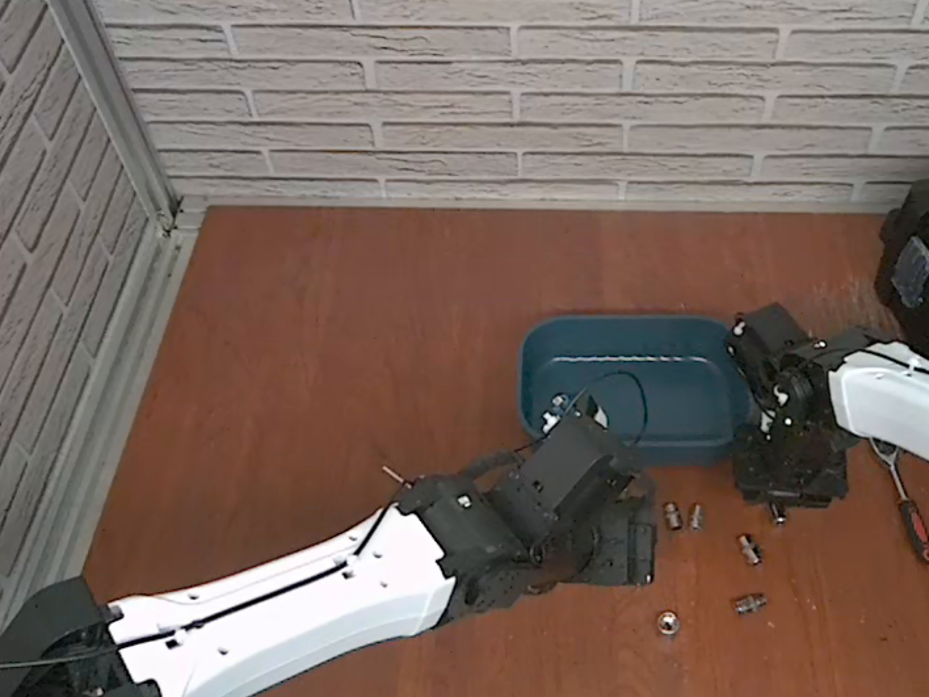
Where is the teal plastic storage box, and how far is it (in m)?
(684, 381), 1.078 m
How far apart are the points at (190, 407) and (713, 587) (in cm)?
59.4
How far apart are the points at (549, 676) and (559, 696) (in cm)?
1.9
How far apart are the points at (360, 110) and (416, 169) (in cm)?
11.3
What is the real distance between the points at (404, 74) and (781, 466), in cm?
62.6
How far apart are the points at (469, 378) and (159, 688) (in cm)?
65.0
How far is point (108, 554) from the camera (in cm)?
93.9
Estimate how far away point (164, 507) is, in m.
0.955
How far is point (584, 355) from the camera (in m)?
1.079
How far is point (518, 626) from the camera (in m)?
0.888
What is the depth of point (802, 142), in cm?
120.0
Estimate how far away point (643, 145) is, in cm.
120.3
